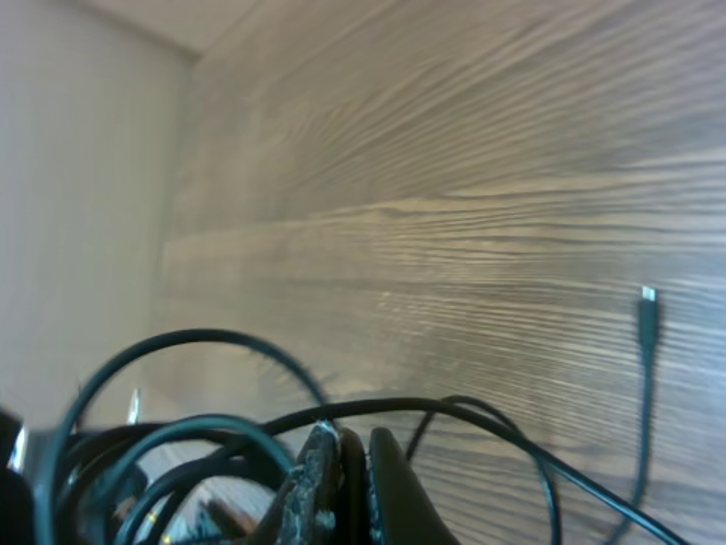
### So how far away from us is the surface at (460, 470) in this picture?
34.3cm

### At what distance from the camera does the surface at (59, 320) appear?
90.0cm

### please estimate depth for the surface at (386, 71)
48.4cm

